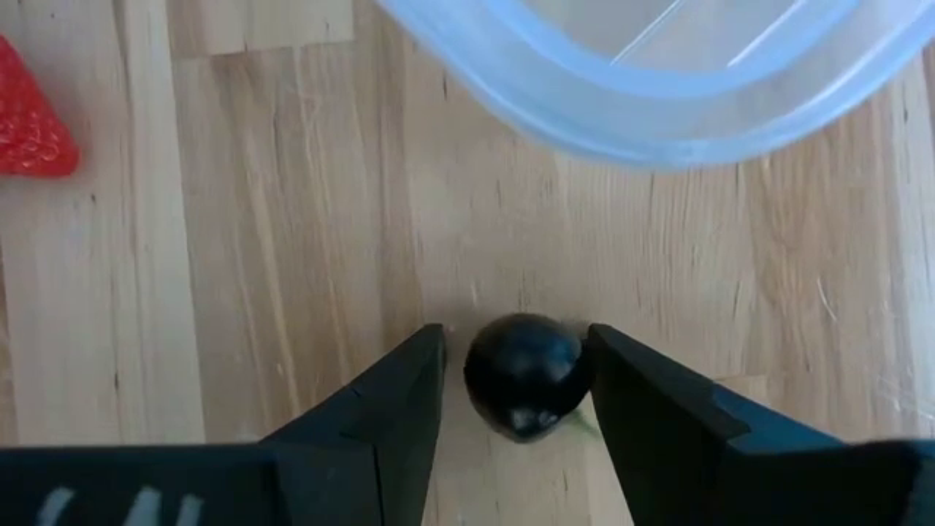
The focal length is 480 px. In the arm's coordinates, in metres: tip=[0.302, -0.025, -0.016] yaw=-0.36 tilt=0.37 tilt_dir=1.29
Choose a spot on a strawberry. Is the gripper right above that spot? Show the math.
Strawberry: at (37, 145)
Going straight down, the gripper lands at: (518, 345)
Offset right in the picture ≈ -0.102 m
Offset up in the picture ≈ 0.043 m
Picture right, in the arm's axes = (cos(yaw), sin(yaw)) = (cos(-0.36), sin(-0.36)) = (0.936, -0.352)
Picture up, in the arm's axes = (-sin(yaw), cos(yaw)) = (0.352, 0.936)
Move = offset right × picture right + offset up × picture up = -0.102 × (0.936, -0.352) + 0.043 × (0.352, 0.936) = (-0.080, 0.076) m
New position = tip + move = (0.302, -0.025) + (-0.080, 0.076) = (0.222, 0.051) m
Length of the move = √((-0.080)² + 0.076²) = 0.110 m
Lined up (within 0.02 m)? 0.110 ≥ 0.02, so no
